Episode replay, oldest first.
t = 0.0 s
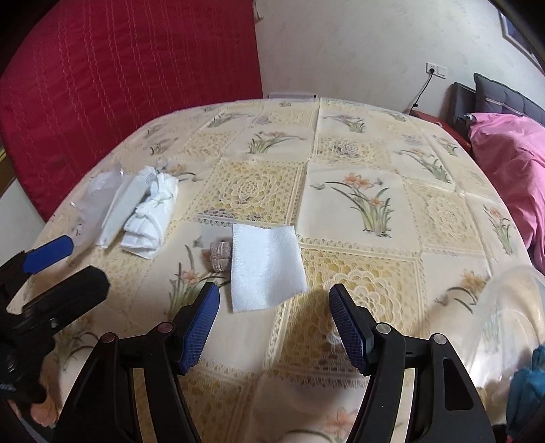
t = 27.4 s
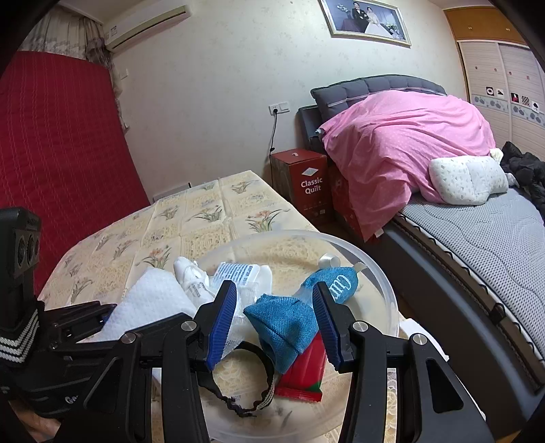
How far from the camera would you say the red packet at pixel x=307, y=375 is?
5.0 inches.
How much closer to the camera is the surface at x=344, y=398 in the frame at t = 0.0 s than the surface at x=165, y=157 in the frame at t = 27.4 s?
59.7 inches.
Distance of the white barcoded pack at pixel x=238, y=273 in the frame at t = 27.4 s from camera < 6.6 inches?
No.
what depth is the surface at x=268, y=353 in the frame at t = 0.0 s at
4.1 inches.
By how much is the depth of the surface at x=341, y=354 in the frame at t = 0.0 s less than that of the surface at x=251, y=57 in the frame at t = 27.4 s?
47.4 inches.
